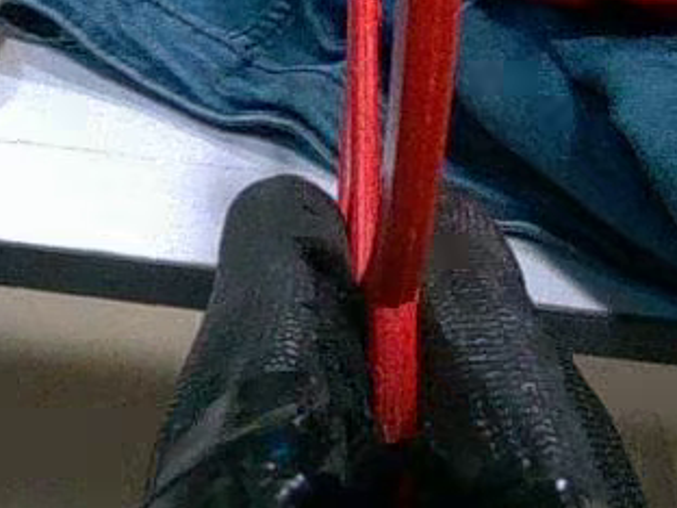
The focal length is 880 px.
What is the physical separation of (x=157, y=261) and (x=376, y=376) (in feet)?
0.51

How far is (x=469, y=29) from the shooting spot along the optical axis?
23.1 centimetres

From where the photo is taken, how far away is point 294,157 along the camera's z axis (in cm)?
24.8

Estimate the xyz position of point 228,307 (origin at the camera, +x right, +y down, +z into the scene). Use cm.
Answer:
(-0.9, 0.4, 6.7)

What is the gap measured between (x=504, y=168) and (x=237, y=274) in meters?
0.17

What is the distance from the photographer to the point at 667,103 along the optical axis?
0.19 m

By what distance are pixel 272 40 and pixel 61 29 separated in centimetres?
6.8

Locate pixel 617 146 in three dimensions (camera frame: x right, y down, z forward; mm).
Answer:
(63, -25, 202)

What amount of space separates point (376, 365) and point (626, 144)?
15.2 centimetres

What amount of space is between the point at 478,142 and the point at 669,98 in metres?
0.06

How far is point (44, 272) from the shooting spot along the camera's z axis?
0.707 ft

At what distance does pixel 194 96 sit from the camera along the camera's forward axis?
0.851ft

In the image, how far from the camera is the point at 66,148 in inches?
9.40

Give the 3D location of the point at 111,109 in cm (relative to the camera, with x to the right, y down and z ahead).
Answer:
(-6.9, -4.3, 25.5)

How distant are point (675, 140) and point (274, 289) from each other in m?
0.14

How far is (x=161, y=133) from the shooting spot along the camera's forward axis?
250mm

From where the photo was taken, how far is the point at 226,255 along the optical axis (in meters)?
0.08

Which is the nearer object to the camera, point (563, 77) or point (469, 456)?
point (469, 456)

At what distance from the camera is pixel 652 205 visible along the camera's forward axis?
0.659 ft
